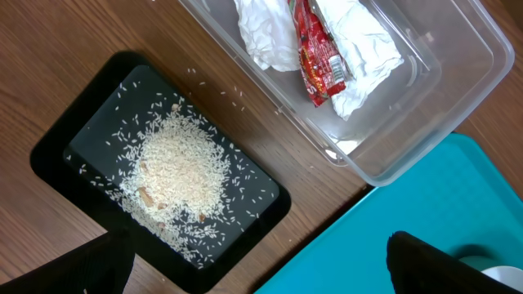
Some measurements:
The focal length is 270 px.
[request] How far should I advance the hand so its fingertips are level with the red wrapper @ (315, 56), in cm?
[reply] 25.6 centimeters
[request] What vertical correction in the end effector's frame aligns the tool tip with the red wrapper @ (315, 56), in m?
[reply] up by 0.031 meters
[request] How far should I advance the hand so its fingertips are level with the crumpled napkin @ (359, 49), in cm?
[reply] 26.5 centimeters
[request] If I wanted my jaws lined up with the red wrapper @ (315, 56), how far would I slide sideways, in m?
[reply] right by 0.062 meters
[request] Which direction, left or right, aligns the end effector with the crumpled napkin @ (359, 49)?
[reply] right
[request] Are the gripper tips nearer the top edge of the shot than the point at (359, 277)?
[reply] yes
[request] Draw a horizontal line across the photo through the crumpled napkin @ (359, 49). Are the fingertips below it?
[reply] yes
